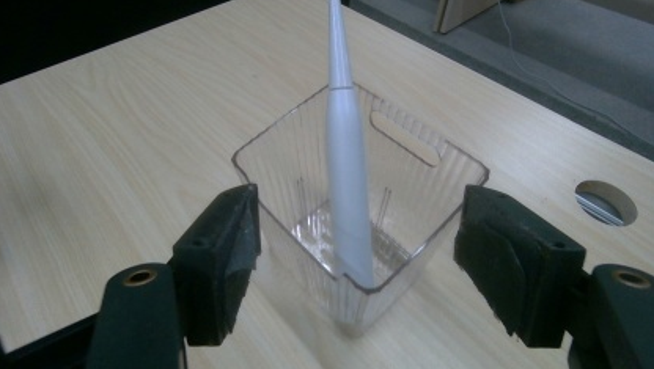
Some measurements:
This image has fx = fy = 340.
Which is at a greater distance from the camera, the point at (69,160) or the point at (19,325)? -> The point at (69,160).
Which is at a greater distance from the camera, the point at (489,18) or the point at (29,192)? -> The point at (489,18).
Which is at a greater distance from the camera, the point at (60,350) or the point at (414,291)? -> The point at (414,291).
How far from the camera would you say the point at (16,283) is? -> About 25.1cm.
How far is the point at (16,283) from the point at (489,18)? -> About 190.9cm.
Can you estimate how far the point at (60,350) is from the point at (414,291)? -> About 22.8cm.
Any idea how far the point at (19,325) is from the point at (29,192)? -> About 12.4cm.
